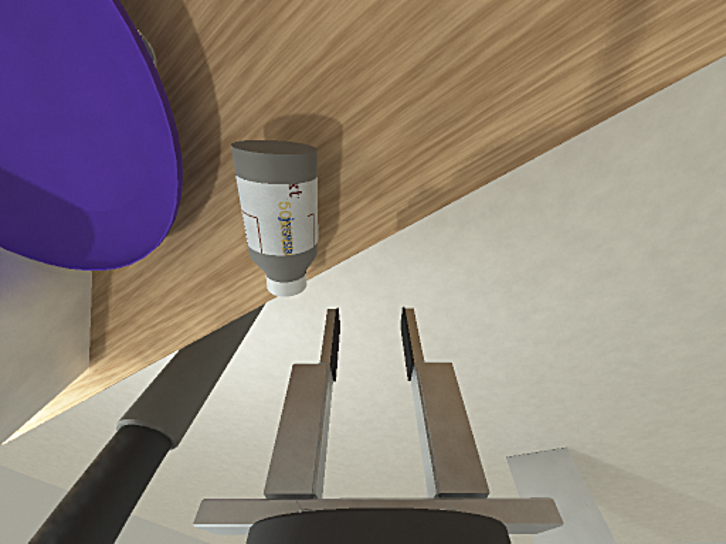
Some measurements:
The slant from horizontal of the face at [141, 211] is 22 degrees.
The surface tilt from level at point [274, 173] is 16 degrees.
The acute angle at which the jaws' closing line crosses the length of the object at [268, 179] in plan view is 84 degrees.
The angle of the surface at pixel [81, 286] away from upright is 0 degrees.
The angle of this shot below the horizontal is 57 degrees.
